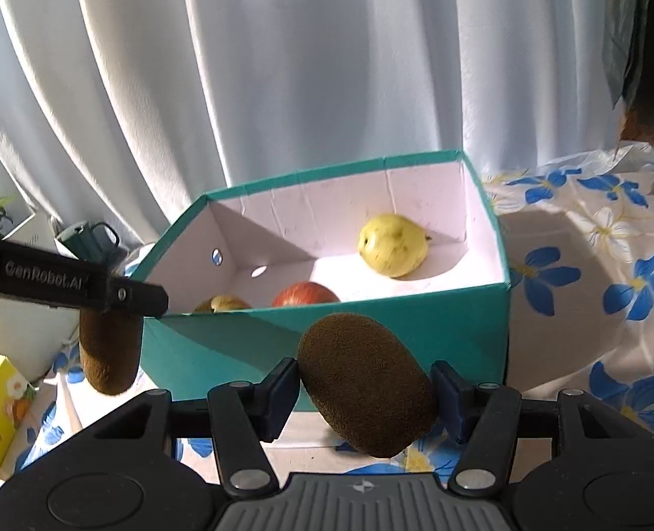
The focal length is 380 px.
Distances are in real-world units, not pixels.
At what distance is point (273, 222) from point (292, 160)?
14.2 cm

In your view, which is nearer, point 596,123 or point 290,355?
point 290,355

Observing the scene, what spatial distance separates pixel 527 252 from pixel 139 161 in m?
0.535

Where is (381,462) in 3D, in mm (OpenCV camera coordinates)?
(34, 130, 228)

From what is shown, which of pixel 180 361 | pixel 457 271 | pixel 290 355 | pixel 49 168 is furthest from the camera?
pixel 49 168

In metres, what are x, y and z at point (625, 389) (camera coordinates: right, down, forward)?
(0.212, 0.089, 0.201)

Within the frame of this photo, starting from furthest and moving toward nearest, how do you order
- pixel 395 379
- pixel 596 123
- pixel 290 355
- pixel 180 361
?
pixel 596 123, pixel 180 361, pixel 290 355, pixel 395 379

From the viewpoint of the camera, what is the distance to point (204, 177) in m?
0.539

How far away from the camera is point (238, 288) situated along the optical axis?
0.439m

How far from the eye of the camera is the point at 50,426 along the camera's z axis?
0.325m

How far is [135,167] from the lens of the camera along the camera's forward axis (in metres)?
0.558

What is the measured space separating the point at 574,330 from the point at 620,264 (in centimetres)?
11.2

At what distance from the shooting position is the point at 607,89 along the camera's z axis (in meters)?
0.401

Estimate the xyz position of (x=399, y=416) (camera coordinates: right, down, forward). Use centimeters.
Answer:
(2.2, 4.7, 11.2)

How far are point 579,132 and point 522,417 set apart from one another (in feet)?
1.811

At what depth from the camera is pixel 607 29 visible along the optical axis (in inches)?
11.01

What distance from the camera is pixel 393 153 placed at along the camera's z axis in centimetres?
52.5

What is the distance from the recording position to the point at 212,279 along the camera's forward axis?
422mm

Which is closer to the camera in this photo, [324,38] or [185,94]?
[324,38]

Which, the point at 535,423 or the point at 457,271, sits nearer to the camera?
the point at 535,423

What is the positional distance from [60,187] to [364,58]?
1.874 ft

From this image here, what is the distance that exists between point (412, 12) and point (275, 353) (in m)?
0.427

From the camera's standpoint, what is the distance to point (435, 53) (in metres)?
0.428
